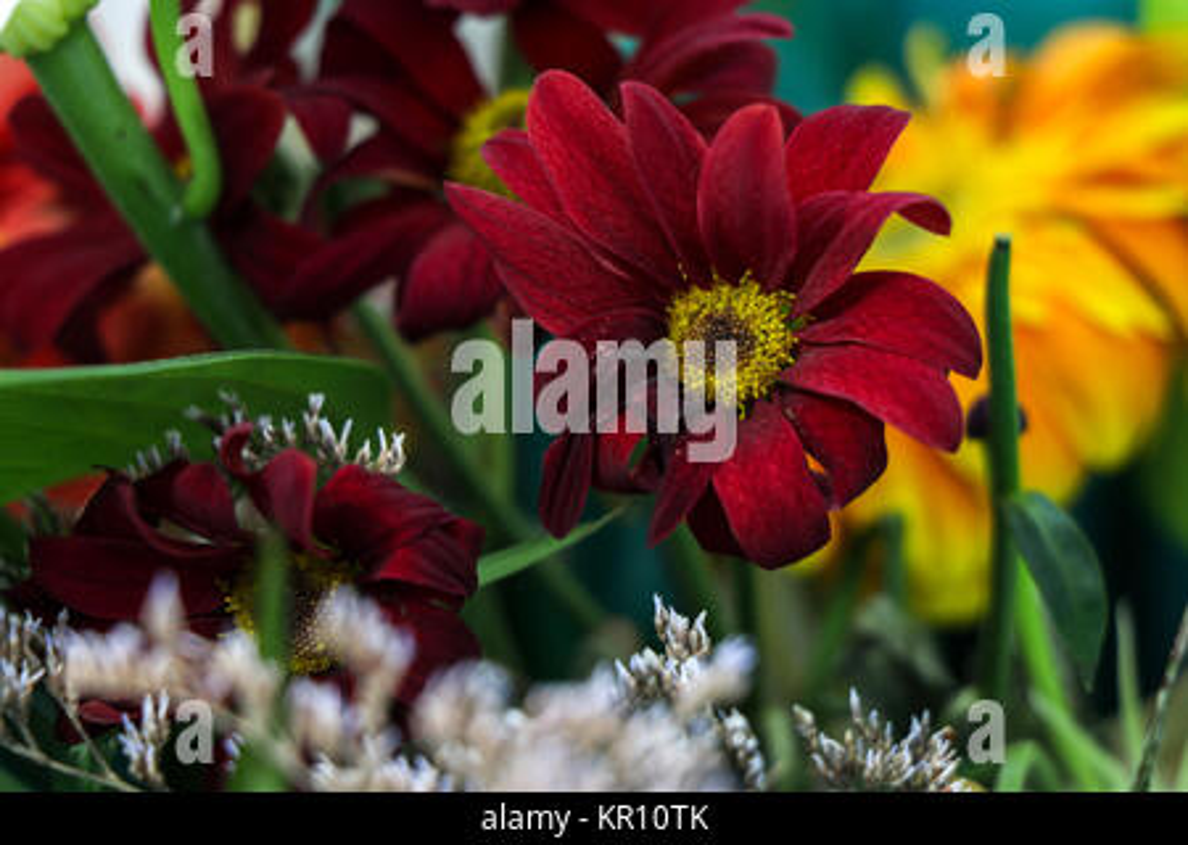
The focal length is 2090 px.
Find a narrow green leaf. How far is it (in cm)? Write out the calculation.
Pixel: (270, 650)
Opposite edges: (257, 790), (275, 534)
Apparent size = √((275 − 257)² + (790 − 534)²) = 257 px
True size ≈ 2.8 cm
Depth = focal length × true size / apparent size = 2090 × 2.8 / 257 = 22.8 cm
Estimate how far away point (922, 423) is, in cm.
21.6
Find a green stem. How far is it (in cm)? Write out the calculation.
Pixel: (1004, 553)
Opposite edges: (999, 241), (1078, 780)
Apparent size = √((1078 − 999)² + (780 − 241)²) = 545 px
True size ≈ 7.1 cm
Depth = focal length × true size / apparent size = 2090 × 7.1 / 545 = 27.2 cm
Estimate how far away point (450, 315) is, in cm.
25.3
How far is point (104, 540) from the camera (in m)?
0.241
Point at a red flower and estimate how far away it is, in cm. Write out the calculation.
Pixel: (729, 283)
Opposite edges: (534, 104), (883, 458)
Apparent size = √((883 − 534)² + (458 − 104)²) = 497 px
True size ≈ 5.4 cm
Depth = focal length × true size / apparent size = 2090 × 5.4 / 497 = 22.7 cm
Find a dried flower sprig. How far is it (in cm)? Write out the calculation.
Pixel: (304, 437)
Opposite edges: (188, 413), (405, 458)
Apparent size = √((405 − 188)² + (458 − 413)²) = 222 px
True size ≈ 2.5 cm
Depth = focal length × true size / apparent size = 2090 × 2.5 / 222 = 23.5 cm
